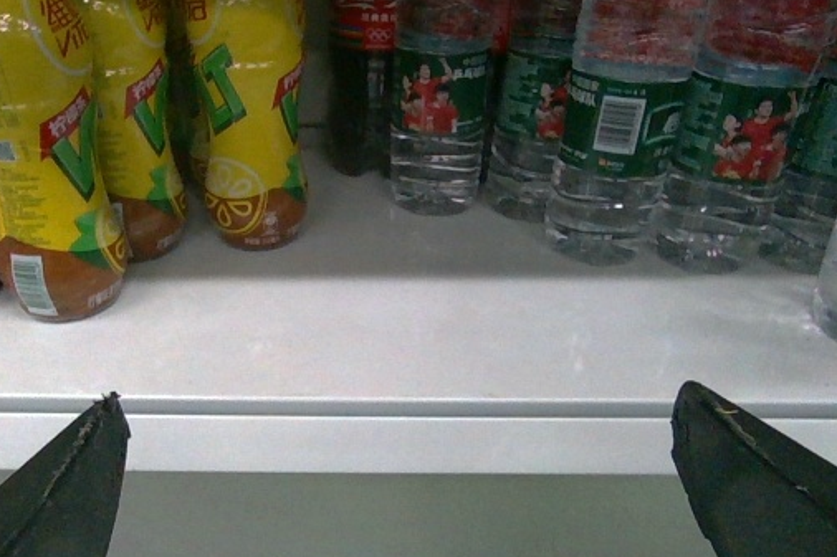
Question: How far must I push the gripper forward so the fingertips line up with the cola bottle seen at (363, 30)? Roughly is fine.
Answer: roughly 42 cm

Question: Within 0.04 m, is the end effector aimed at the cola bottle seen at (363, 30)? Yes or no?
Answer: yes

